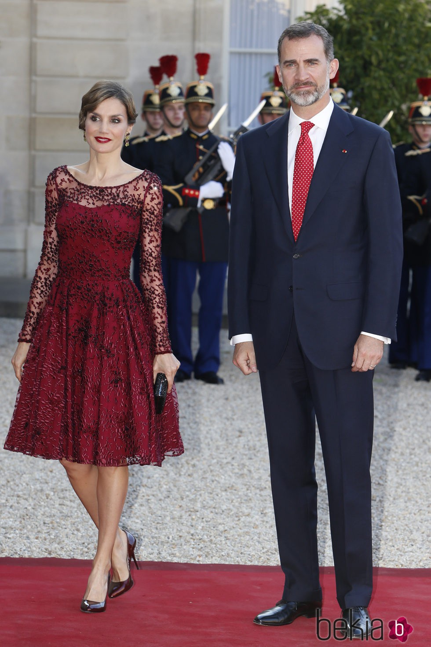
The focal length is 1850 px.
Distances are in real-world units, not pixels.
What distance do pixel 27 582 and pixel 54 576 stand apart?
0.16m

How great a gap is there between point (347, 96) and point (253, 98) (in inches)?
233

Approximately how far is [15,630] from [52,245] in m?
1.39

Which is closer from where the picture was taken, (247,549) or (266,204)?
(266,204)

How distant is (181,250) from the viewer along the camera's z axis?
13.6 m

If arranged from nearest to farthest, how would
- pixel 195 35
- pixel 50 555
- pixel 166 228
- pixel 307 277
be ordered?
1. pixel 307 277
2. pixel 50 555
3. pixel 166 228
4. pixel 195 35

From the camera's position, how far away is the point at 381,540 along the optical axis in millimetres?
8043

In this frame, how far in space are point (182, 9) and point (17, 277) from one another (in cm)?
377

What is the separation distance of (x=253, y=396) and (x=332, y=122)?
24.9 ft

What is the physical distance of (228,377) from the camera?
47.7 feet

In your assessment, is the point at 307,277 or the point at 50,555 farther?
the point at 50,555

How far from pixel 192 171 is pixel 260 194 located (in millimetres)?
7583

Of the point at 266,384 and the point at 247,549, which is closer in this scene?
the point at 266,384

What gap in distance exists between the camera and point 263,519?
8.40 m

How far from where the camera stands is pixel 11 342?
16.9 m

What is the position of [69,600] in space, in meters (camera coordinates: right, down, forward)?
(-0.50, 0.95, 6.34)

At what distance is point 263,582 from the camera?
682 centimetres

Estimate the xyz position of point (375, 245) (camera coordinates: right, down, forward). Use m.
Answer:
(0.49, -0.24, 5.62)

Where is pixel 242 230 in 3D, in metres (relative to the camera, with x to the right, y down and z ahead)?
(0.09, -0.30, 6.00)

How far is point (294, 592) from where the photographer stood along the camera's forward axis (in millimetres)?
6049

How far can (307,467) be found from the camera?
238 inches

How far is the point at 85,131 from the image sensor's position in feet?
21.7

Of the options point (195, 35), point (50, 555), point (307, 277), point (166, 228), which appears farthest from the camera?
point (195, 35)
